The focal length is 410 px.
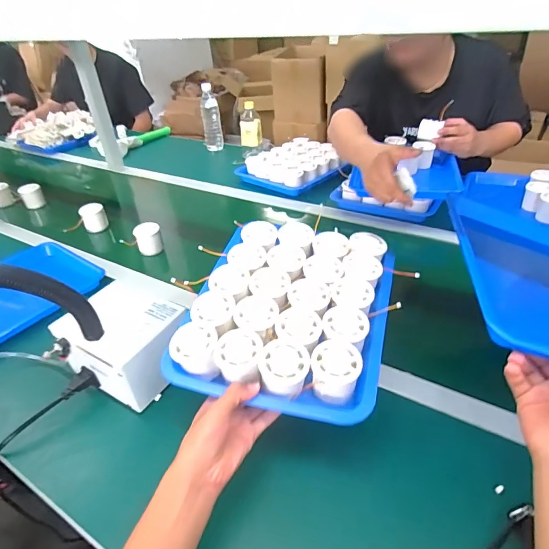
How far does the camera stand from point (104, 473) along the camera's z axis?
588mm

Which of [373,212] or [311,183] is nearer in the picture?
[373,212]

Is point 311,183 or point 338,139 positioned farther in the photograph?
point 311,183

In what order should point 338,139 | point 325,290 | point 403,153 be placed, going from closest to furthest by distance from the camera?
point 325,290 < point 403,153 < point 338,139

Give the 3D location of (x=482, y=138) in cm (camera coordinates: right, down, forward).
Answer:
(55.1, -36.0, 107.2)

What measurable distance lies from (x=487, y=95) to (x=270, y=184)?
646 millimetres

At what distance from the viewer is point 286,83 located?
257.7 centimetres

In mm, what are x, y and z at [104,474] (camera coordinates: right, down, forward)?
(-247, 291, 587)

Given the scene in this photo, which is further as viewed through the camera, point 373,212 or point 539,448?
point 373,212

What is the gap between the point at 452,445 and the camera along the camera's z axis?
49.9 centimetres

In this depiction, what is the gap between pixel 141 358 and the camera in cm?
54.7

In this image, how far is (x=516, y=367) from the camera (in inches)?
16.01

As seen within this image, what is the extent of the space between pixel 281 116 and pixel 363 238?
2.320 m

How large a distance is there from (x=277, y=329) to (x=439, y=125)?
2.733ft

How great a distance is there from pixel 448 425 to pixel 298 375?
0.214 meters

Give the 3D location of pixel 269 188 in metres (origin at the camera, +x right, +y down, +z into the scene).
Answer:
(-0.014, -0.248, 1.166)

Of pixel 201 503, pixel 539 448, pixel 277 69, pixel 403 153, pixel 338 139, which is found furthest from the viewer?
pixel 277 69

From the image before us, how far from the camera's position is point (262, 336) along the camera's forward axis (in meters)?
0.506

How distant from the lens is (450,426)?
1.667 feet

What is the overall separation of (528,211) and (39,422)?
1.076m

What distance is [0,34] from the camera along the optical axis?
0.937 m

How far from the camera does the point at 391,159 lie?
0.767m

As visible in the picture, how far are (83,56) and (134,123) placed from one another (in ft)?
2.501
